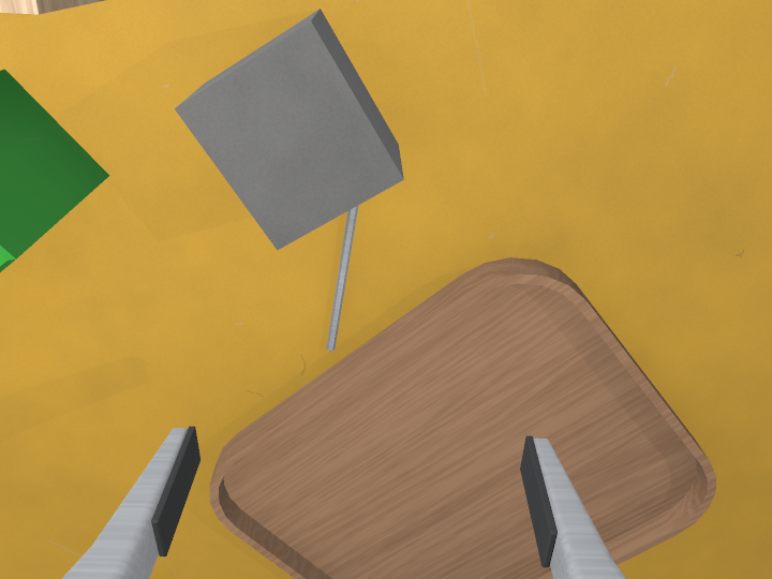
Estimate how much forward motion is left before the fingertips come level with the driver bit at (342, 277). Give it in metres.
Still 0.095 metres.
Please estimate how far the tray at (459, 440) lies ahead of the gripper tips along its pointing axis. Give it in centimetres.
The tray at (459, 440) is 9.4 centimetres ahead.
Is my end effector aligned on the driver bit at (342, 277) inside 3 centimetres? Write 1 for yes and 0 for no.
1
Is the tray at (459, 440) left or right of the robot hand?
That's right.
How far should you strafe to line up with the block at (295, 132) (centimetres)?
Close to 2.0 centimetres to the left.
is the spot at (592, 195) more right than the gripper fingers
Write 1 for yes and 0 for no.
1
